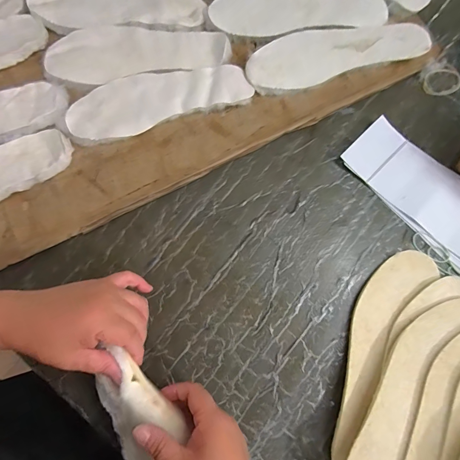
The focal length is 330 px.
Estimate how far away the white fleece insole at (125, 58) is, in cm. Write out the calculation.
Endpoints: (43, 67), (225, 35)
True size ≈ 28.1 cm
Size in the image = √((225 - 43)² + (67 - 35)²) = 185 px
Depth = focal length · true size / size in the image = 330 · 28.1 / 185 = 50.1 cm
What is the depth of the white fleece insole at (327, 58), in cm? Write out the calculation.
Endpoints: (247, 77), (423, 27)
True size ≈ 27.2 cm
Size in the image = √((423 - 247)² + (77 - 27)²) = 183 px
Depth = focal length · true size / size in the image = 330 · 27.2 / 183 = 49.0 cm
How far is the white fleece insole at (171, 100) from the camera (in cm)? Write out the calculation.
Endpoints: (65, 125), (243, 72)
True size ≈ 26.9 cm
Size in the image = √((243 - 65)² + (125 - 72)²) = 186 px
Depth = focal length · true size / size in the image = 330 · 26.9 / 186 = 47.7 cm
